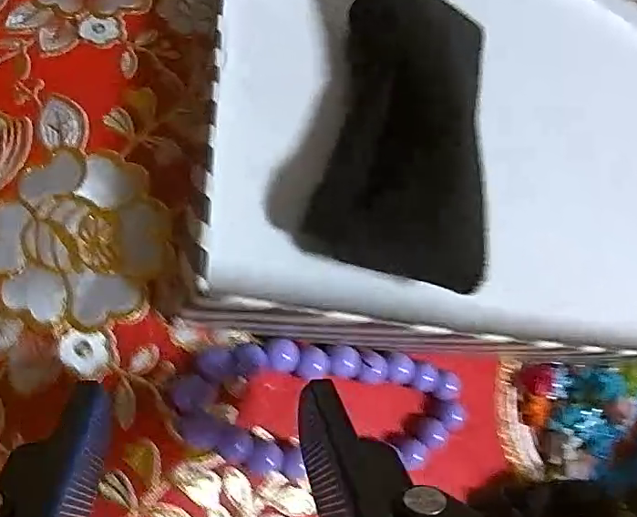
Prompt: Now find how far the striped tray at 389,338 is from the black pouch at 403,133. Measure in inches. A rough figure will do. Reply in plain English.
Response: Roughly 2 in.

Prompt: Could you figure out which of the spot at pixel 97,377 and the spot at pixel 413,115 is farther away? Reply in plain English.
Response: The spot at pixel 413,115, it's more distant.

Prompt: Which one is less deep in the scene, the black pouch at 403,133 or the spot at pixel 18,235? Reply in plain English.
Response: The spot at pixel 18,235 is closest.

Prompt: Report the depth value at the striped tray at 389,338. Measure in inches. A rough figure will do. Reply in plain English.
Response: Depth: 6 in.

